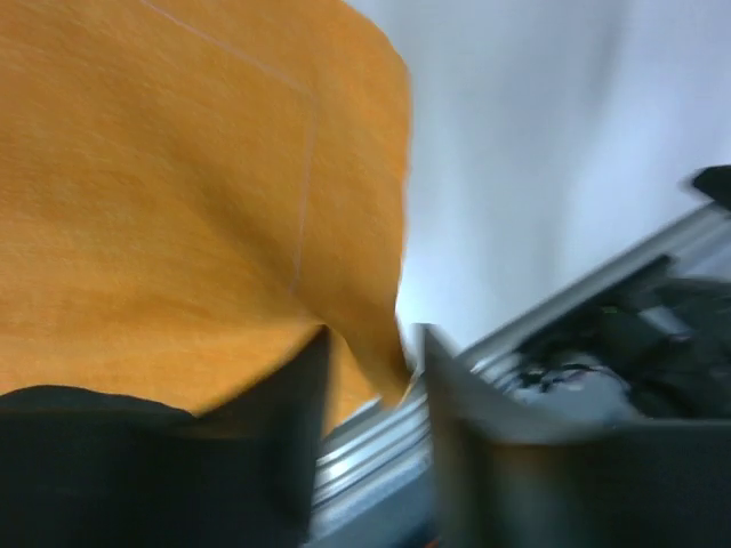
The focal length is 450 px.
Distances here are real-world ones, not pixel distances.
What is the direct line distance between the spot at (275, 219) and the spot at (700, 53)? Estimated: 30.8 centimeters.
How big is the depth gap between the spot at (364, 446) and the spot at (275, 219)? It's 18.1 centimeters farther away.
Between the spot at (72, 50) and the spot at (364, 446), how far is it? Approximately 34.5 centimeters.
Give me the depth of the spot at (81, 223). The depth is 16.8 centimeters.
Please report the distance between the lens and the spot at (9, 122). The camera is 14.0 centimeters from the spot at (9, 122).
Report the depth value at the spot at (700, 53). The camera is 29.8 centimeters from the spot at (700, 53).
